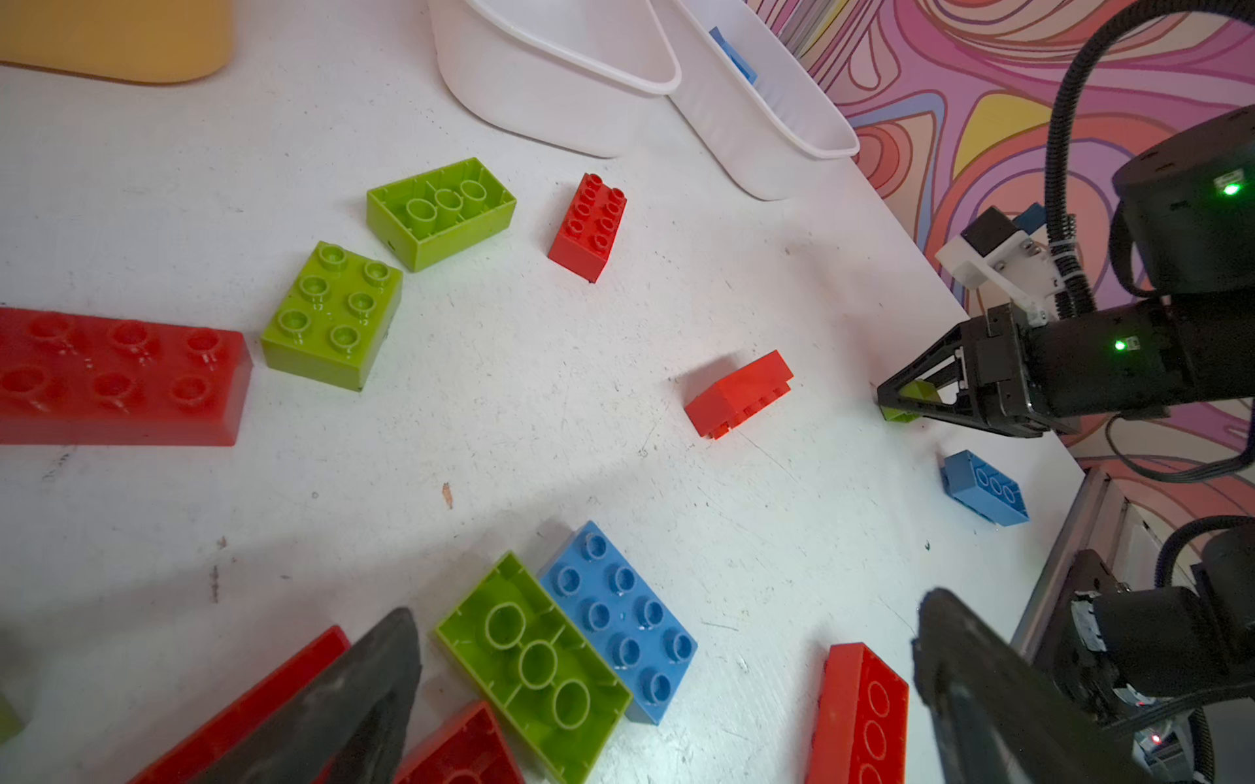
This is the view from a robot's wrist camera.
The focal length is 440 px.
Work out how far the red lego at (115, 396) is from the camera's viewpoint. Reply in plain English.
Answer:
From the viewpoint of this photo, the red lego at (115, 396) is 12.2 cm away.
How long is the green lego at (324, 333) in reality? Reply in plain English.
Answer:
Taking its longest dimension, the green lego at (324, 333) measures about 5.1 cm.
